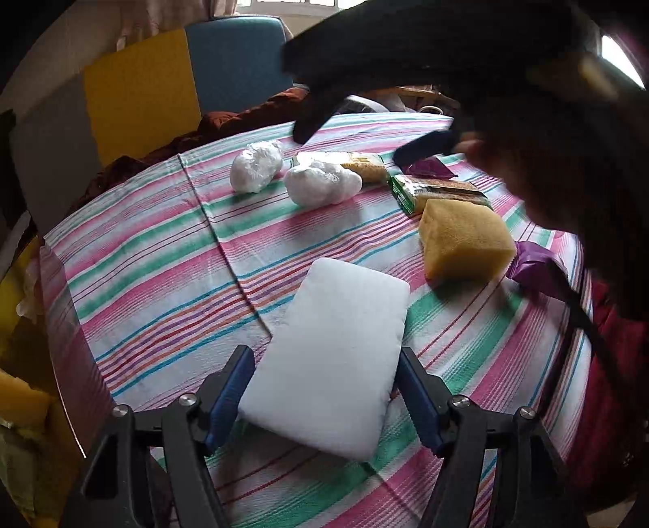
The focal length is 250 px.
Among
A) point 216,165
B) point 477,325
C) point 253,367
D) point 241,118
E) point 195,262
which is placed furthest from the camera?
point 241,118

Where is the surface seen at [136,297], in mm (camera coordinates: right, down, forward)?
(-131, 9, 139)

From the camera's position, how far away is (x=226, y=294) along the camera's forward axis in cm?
14.5

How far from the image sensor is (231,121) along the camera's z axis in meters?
0.455

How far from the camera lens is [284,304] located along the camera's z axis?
14.2cm

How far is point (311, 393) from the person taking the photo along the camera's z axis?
90 millimetres

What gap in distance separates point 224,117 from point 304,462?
0.716m

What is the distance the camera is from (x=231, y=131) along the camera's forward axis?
46.2cm

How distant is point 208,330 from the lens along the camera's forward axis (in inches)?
5.05

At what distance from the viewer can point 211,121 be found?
1.645 feet

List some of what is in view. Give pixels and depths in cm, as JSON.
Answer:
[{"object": "striped tablecloth", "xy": [162, 260], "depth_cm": 16.1}, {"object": "white foam sponge", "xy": [333, 353], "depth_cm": 10.1}, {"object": "purple packet", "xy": [536, 260], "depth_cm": 13.9}, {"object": "yellow sponge", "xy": [467, 240], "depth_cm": 13.7}]

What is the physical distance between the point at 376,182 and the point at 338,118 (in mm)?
259

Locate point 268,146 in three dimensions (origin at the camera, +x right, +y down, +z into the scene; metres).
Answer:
(-0.054, -0.137, 0.216)

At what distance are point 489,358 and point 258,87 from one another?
3.225 ft

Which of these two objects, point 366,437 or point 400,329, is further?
point 400,329

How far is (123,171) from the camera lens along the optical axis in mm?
391

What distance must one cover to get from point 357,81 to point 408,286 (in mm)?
110

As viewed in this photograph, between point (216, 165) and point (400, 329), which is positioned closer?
point (400, 329)
